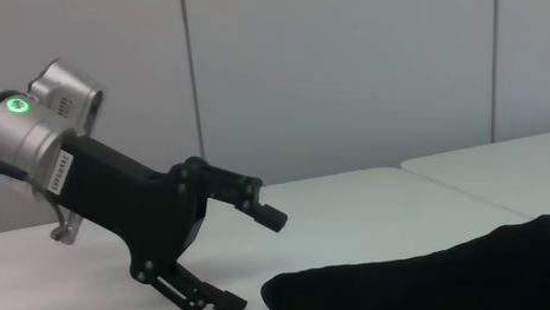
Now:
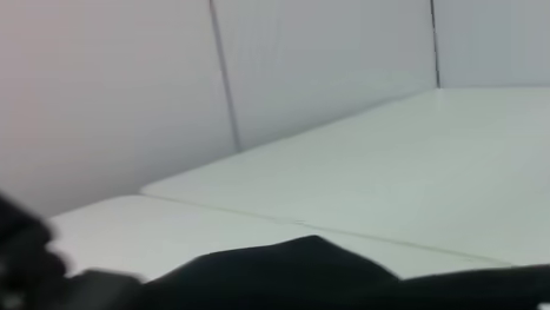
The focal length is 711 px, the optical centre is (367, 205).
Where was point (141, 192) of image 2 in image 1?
[401, 166]
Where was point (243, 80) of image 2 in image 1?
[512, 70]
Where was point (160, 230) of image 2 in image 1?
[420, 207]
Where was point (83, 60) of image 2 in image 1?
[371, 35]
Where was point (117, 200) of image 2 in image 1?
[379, 170]
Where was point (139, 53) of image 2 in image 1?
[421, 34]
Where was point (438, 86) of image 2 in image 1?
out of view
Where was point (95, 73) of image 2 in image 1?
[380, 48]
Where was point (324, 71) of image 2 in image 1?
out of view
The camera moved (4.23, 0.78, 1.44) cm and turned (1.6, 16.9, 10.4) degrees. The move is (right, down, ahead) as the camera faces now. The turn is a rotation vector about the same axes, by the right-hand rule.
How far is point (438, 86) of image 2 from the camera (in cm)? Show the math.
In image 1: out of view, so can't triangulate
Depth by eye ≈ 120.6 cm
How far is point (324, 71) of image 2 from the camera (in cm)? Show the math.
In image 1: out of view, so can't triangulate
Depth by eye ≈ 106.0 cm
